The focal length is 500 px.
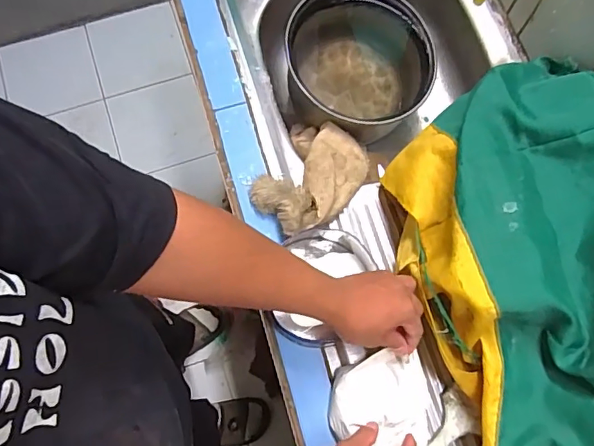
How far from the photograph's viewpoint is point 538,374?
572mm

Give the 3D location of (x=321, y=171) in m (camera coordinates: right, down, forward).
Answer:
(0.037, -0.073, 0.722)

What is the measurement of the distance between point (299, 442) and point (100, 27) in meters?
1.636

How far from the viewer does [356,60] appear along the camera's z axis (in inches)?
34.94

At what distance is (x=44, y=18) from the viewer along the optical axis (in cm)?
175.1

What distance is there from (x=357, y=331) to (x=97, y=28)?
164.6 cm

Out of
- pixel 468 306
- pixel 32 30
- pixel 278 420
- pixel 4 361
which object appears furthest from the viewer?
pixel 32 30

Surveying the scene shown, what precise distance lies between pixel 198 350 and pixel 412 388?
945 mm

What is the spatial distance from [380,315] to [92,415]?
0.998 ft

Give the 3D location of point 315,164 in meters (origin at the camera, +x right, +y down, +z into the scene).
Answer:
(0.027, -0.086, 0.735)

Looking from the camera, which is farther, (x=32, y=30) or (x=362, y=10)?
(x=32, y=30)

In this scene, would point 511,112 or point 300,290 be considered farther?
point 511,112

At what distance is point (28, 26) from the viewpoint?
1.736 meters

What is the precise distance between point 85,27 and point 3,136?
1687 millimetres

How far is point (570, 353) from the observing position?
0.545 metres

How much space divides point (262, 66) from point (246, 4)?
121 millimetres

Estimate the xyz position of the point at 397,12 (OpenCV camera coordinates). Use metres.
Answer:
(0.165, -0.342, 0.820)

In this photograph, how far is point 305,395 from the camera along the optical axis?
64.5 cm

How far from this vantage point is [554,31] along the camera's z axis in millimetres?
717

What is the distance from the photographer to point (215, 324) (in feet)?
4.784

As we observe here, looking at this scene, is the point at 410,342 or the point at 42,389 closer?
the point at 42,389

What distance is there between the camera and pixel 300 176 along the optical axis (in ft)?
2.533

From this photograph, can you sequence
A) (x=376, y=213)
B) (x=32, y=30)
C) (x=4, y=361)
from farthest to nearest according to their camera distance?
(x=32, y=30) → (x=376, y=213) → (x=4, y=361)
